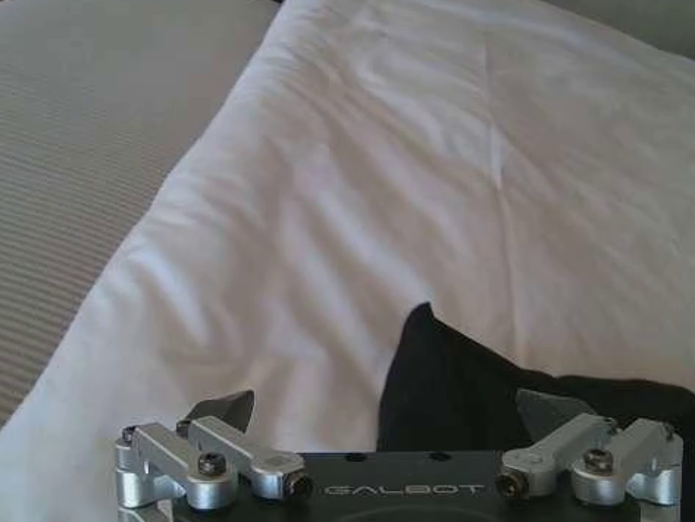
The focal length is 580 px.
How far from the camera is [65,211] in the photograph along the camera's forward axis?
660 millimetres

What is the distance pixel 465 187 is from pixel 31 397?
424mm

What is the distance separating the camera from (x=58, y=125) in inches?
30.20

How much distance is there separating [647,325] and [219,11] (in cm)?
104.4

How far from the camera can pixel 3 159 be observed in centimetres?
68.9

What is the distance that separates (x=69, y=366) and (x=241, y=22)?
1.011 metres

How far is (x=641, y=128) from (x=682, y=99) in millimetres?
260

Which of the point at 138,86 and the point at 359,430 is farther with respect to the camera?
the point at 138,86

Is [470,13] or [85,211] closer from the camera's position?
[85,211]

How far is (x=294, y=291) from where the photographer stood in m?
0.426

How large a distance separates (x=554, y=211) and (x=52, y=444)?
0.506 meters

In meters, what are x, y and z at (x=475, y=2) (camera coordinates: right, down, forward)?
(0.242, -0.491, 1.097)

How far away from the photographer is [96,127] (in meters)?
0.790

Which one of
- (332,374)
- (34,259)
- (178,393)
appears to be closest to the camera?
(178,393)

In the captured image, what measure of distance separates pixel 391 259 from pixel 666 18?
132.48 inches

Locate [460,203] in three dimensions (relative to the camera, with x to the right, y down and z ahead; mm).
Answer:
(109, -56, 561)

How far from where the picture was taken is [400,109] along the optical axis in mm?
702

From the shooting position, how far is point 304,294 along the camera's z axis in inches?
16.77

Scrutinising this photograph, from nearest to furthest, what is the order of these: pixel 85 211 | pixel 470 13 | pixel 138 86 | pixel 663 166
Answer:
pixel 85 211 → pixel 663 166 → pixel 138 86 → pixel 470 13

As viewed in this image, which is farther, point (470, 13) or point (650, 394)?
point (470, 13)

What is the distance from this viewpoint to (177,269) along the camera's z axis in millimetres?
409

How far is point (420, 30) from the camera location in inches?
35.83

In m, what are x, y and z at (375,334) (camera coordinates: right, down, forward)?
(0.020, 0.053, 0.415)
